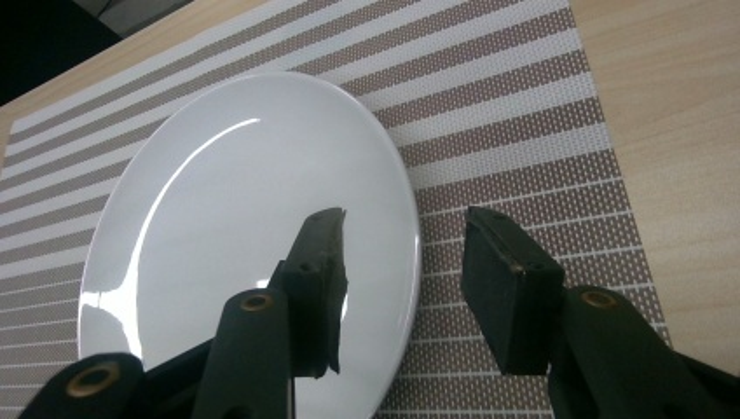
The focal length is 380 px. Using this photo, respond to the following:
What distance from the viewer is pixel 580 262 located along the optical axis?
0.135m

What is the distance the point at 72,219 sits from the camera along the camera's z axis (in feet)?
0.890

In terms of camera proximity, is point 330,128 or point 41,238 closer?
point 330,128

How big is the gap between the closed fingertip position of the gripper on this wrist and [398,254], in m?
0.041

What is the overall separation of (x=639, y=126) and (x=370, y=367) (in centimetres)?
13.4

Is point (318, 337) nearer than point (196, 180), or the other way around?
point (318, 337)

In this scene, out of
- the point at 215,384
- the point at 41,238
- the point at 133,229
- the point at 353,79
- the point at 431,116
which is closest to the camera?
the point at 215,384

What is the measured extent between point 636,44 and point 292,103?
0.494ft

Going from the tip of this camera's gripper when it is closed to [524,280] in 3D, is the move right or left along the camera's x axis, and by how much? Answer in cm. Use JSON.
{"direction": "right", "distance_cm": 2.0}

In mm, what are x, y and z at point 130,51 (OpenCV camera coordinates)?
(-191, -127, 299)

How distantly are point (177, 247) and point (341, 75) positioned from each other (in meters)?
0.131

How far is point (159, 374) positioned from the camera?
62 mm

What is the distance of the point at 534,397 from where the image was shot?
129 mm

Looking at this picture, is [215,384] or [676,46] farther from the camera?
[676,46]

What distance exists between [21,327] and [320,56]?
0.277 m

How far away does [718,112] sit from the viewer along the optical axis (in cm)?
13.0

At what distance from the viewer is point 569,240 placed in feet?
0.453

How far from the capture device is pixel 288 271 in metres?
0.074

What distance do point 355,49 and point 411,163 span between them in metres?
0.077

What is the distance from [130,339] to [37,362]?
0.099 metres

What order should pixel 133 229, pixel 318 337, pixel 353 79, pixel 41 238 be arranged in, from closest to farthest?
pixel 318 337
pixel 353 79
pixel 133 229
pixel 41 238

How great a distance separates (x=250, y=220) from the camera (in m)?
0.195

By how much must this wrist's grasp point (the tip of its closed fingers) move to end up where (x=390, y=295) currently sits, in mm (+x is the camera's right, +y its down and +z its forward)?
(-1, 25, 39)

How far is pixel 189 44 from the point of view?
0.268 m

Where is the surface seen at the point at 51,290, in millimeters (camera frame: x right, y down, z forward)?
(-219, 55, 259)

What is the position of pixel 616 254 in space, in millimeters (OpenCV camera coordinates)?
(86, 15, 131)

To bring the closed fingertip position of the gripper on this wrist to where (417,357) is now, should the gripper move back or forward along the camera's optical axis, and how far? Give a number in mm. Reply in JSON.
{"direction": "forward", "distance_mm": 37}
